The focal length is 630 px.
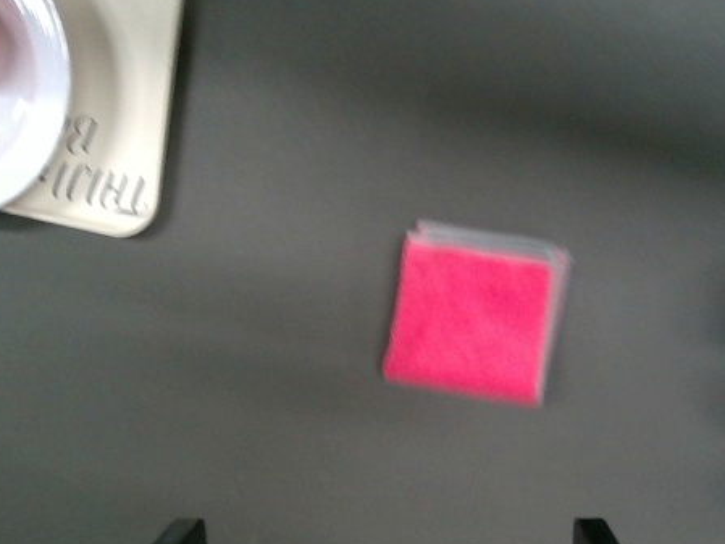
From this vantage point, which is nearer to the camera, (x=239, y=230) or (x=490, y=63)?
(x=490, y=63)

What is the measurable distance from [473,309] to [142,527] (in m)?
0.355

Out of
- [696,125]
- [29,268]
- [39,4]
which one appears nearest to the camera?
[696,125]

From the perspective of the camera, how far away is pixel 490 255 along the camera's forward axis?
1.492 feet

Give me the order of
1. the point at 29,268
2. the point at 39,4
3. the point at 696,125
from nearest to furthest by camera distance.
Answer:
1. the point at 696,125
2. the point at 39,4
3. the point at 29,268

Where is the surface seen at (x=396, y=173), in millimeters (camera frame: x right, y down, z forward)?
(26, -74, 479)

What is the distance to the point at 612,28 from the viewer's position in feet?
1.441

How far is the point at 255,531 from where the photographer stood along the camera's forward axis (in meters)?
0.536

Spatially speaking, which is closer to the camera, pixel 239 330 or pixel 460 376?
pixel 460 376

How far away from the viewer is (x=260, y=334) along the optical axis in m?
0.514

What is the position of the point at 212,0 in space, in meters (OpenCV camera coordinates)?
(-0.111, -0.201, 0.492)

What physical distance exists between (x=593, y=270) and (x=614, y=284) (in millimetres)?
19

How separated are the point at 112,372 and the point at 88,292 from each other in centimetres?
6.9

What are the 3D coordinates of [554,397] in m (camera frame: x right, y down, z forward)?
(0.151, 0.099, 0.475)

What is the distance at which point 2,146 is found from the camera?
535 millimetres

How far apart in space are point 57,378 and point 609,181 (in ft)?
1.577

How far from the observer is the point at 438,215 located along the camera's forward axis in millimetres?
476

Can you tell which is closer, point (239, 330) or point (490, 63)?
point (490, 63)

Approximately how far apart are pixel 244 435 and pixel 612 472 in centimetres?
30.4

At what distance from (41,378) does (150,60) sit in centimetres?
28.3

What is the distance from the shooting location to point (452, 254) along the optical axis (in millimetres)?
458

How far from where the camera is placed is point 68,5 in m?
0.513

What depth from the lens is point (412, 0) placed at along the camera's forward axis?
463mm
